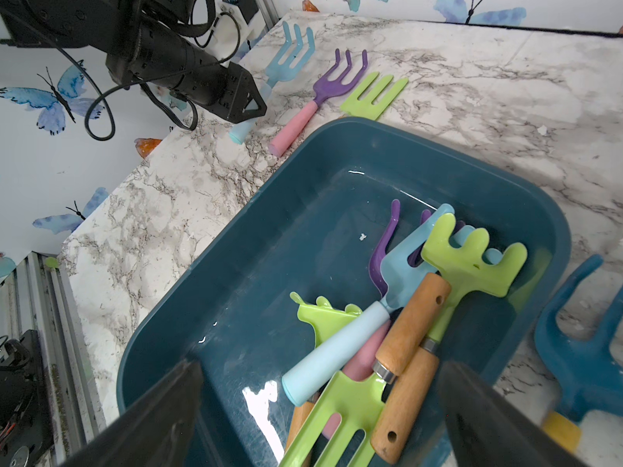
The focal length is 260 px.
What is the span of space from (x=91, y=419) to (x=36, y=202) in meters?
0.425

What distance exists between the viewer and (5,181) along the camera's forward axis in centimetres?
47.9

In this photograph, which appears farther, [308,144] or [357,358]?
[308,144]

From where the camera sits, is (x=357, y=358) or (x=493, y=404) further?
(x=357, y=358)

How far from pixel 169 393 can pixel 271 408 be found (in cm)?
20.7

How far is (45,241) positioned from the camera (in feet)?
1.828

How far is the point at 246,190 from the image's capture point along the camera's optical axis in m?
0.399

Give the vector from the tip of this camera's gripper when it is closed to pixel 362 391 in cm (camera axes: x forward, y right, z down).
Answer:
(10.8, 3.9, 6.4)

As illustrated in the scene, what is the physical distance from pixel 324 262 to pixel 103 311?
356 millimetres

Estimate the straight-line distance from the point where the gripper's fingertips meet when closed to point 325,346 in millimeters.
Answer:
122

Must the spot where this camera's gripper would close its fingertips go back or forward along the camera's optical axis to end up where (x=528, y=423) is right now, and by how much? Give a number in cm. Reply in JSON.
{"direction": "back", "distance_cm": 3.0}

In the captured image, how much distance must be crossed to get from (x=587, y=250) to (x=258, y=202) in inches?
11.84

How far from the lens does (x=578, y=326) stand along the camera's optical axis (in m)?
0.203

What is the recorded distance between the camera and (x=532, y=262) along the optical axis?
0.200m

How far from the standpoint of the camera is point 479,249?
0.717 ft

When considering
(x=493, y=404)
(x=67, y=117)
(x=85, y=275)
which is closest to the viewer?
(x=493, y=404)

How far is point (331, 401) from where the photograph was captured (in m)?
0.197

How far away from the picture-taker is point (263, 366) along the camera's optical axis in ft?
0.894

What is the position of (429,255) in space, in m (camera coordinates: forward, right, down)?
(0.234, 0.106, 0.018)

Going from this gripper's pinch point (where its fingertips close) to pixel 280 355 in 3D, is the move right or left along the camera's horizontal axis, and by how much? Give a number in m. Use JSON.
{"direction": "left", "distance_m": 0.033}

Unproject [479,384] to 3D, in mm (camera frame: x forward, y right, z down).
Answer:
(80, 51, 43)

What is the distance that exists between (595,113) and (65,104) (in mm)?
790

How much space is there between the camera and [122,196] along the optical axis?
0.519 meters

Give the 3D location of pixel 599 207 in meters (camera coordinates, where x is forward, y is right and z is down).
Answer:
(0.231, 0.255, -0.022)

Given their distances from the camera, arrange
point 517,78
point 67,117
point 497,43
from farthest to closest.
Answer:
1. point 67,117
2. point 497,43
3. point 517,78

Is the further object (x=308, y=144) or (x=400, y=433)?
(x=308, y=144)

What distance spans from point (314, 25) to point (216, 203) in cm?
40.9
